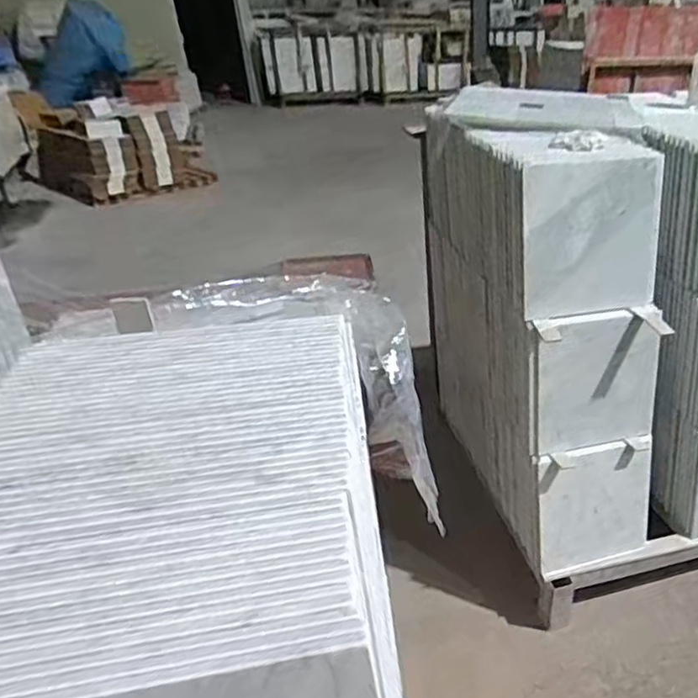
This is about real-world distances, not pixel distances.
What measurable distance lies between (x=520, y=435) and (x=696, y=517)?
543 mm

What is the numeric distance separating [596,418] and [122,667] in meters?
1.259

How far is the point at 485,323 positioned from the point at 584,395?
337mm

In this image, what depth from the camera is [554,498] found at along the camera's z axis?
4.636 feet

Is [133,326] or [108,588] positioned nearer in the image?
[108,588]

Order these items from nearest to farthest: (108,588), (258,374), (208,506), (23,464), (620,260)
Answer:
(108,588) < (208,506) < (23,464) < (258,374) < (620,260)

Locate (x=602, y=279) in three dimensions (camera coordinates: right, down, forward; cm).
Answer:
(53.1, -14.4, 134.3)

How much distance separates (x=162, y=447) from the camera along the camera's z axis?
1.751ft

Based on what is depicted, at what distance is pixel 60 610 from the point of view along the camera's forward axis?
1.275 ft

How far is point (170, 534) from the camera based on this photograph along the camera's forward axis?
43.7 centimetres

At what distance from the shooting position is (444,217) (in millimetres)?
1847

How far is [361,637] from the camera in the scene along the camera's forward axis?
1.084 ft

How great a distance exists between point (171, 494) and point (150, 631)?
0.412 feet

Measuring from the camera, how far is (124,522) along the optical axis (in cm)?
45.3

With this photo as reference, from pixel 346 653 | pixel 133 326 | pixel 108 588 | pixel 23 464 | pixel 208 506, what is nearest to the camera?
pixel 346 653

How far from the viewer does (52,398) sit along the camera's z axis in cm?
62.8

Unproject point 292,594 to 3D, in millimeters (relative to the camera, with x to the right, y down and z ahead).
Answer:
(-32, 141, 369)

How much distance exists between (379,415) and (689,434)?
89.0 centimetres

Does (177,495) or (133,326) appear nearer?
(177,495)

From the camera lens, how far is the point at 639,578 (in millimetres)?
1485

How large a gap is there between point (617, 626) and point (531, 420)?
22.53 inches

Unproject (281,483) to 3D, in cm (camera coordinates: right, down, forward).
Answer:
(-4.5, 9.7, 47.1)

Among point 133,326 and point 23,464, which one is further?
point 133,326
